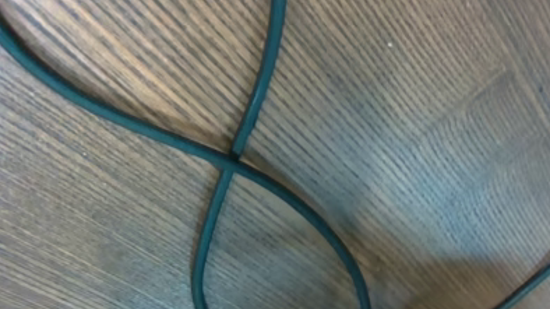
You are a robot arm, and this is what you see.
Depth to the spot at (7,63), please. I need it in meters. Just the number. 0.121
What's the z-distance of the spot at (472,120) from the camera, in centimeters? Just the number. 16.5
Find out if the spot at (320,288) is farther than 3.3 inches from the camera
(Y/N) Y.
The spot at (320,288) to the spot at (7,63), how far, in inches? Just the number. 5.3
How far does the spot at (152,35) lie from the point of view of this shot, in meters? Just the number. 0.127
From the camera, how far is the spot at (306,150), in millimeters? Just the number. 153
